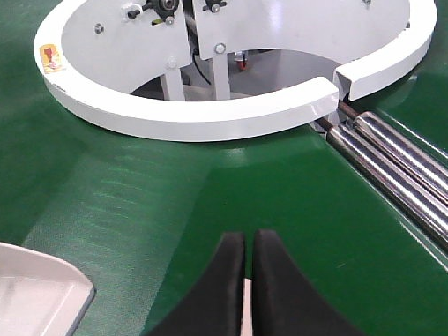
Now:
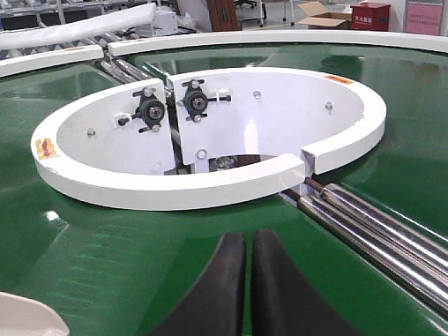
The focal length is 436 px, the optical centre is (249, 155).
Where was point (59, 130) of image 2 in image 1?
[64, 30]
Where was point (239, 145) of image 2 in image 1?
[262, 38]
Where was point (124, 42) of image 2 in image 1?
out of view
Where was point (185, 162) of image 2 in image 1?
[202, 56]
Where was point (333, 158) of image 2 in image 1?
[372, 81]
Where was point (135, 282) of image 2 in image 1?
[156, 228]
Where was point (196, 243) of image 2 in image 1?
[218, 184]
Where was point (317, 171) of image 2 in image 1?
[351, 97]
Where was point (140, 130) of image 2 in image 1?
[153, 23]
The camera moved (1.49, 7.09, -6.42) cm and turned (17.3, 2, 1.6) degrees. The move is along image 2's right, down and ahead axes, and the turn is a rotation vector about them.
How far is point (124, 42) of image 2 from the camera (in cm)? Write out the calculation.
Same point in image 1: out of view, so can't triangulate
Depth by eye: about 150.6 cm
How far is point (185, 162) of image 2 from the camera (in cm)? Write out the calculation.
Same point in image 1: (202, 56)
Lens distortion: small
Corrected for the turn = (202, 56) rotated by (-17.3, -2, -1.6) degrees = (187, 191)
Shift in y = 191 - 162 = 29 px
Pixels from centre = 191 - 155 = 36 px
Depth = (focal length * move down - pixels from centre * move ahead) / shift = (436 * 7.09 - 36 * (-6.42)) / 29 = (3091.24 - (-231.12)) / 29 = 3322.36 / 29 = 114.6 cm
